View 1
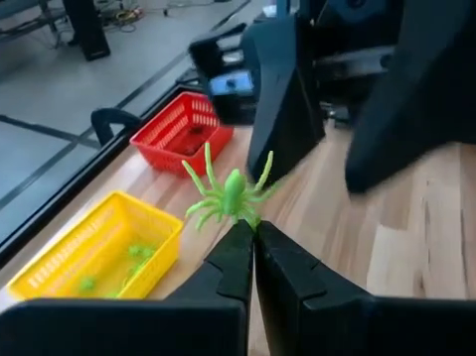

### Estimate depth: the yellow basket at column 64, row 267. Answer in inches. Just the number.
13.9

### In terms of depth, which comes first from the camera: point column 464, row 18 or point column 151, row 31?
point column 464, row 18

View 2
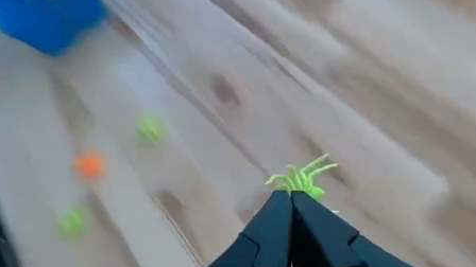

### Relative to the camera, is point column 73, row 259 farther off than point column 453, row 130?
Yes

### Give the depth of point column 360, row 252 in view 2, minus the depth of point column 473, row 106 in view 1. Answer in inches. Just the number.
-1.9

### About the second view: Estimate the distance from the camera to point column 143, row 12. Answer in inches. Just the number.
16.9

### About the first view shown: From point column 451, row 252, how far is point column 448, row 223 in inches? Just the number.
1.7

